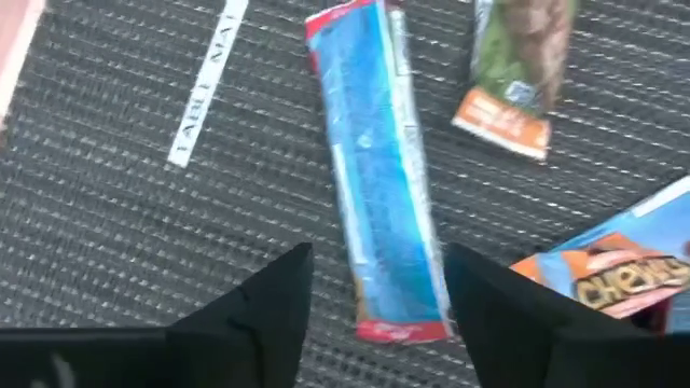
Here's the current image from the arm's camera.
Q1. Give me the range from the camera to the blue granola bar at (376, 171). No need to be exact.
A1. around 14 cm

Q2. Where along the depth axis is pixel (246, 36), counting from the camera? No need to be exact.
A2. around 16 cm

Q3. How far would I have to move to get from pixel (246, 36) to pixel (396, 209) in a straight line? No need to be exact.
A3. around 10 cm

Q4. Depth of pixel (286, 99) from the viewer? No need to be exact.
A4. around 15 cm

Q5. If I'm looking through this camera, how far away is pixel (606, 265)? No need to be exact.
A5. around 12 cm

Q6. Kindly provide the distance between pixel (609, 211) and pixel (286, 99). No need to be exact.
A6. around 14 cm

